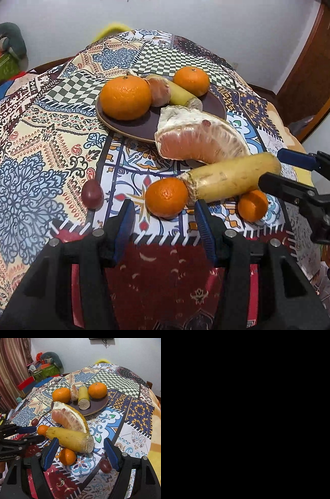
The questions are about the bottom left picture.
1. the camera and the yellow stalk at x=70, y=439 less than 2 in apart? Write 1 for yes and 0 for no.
0
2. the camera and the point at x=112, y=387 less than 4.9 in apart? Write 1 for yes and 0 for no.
0
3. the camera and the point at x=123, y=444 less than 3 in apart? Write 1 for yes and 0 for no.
0
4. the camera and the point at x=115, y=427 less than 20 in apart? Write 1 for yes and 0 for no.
1
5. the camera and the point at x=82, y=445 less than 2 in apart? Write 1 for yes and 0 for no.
0
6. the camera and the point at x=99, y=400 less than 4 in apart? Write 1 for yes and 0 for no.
0
